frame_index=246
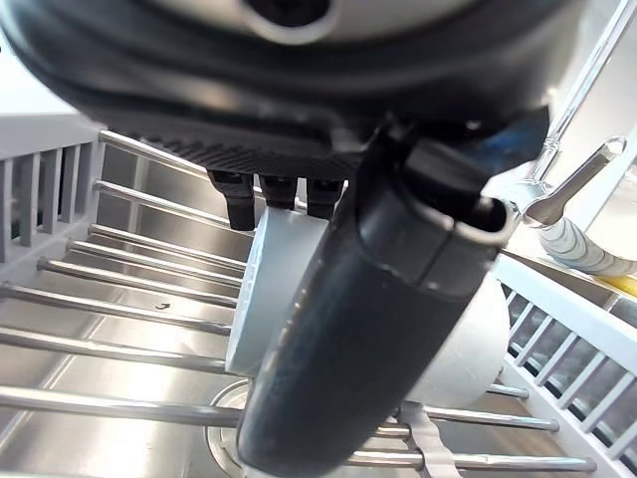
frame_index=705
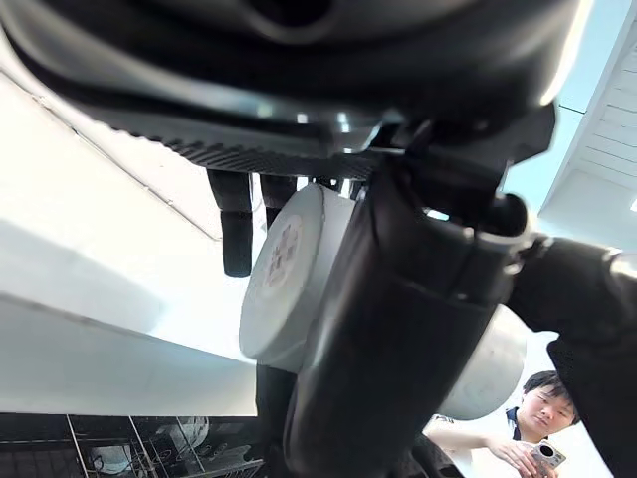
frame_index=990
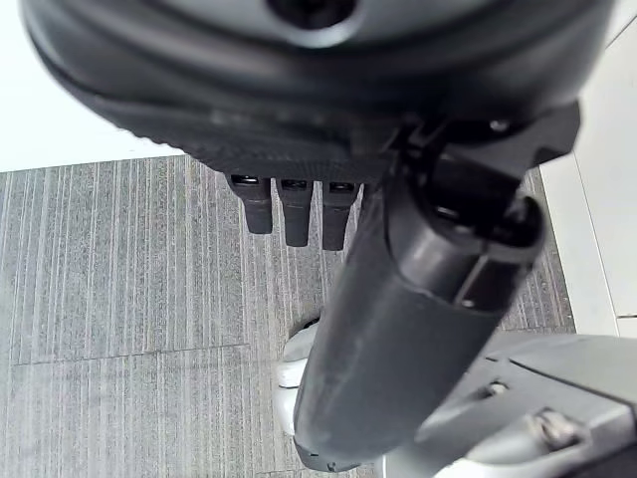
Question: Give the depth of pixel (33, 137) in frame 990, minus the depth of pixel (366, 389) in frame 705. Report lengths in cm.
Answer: 53.3 cm

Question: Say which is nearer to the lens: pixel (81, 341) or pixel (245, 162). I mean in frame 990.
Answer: pixel (245, 162)

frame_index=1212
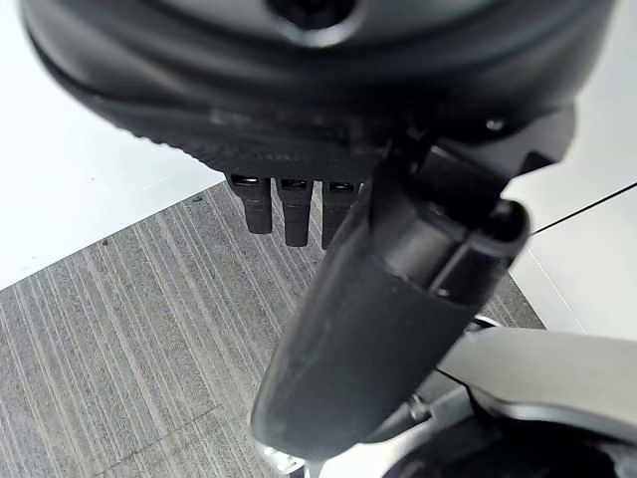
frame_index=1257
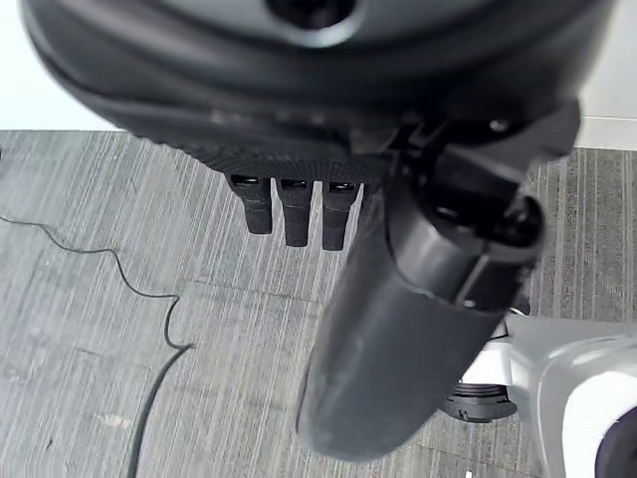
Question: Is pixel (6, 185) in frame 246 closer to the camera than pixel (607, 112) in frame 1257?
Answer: yes

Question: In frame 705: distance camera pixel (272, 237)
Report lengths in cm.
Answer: 12.9 cm

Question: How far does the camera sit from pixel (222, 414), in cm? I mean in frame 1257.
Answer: 71.3 cm

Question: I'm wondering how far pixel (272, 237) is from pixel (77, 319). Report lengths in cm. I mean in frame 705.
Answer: 9.7 cm

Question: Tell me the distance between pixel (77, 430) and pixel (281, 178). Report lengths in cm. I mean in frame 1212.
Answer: 80.6 cm

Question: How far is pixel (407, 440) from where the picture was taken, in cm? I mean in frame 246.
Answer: 14.4 cm

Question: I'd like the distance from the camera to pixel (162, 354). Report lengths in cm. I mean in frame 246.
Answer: 14.9 cm

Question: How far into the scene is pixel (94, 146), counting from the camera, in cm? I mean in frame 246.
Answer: 21.4 cm

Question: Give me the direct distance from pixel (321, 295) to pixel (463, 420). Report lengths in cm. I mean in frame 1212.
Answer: 6.0 cm

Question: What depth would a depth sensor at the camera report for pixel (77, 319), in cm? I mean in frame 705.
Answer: 13.7 cm

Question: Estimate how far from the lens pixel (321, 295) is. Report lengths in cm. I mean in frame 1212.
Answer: 6.4 cm

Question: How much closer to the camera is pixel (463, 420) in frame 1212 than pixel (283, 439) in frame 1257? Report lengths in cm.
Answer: 58.2 cm

